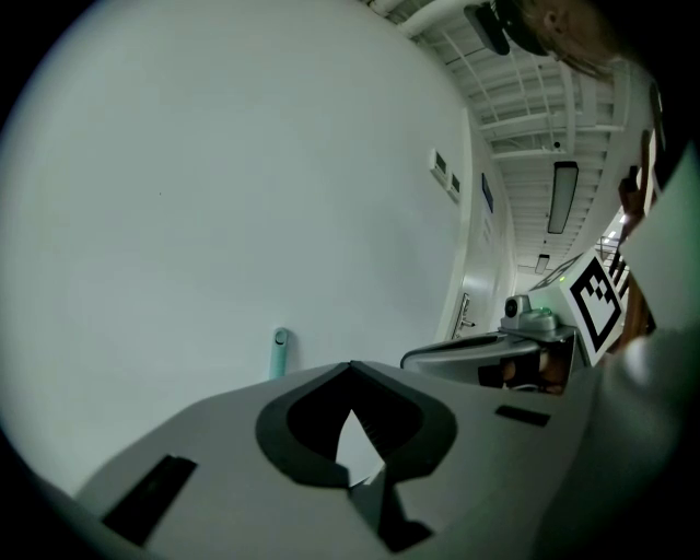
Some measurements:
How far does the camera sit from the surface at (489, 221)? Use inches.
35.6 inches

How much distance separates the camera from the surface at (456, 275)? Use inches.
23.5 inches

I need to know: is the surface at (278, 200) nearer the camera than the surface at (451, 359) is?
no

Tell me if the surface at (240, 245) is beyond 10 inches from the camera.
no

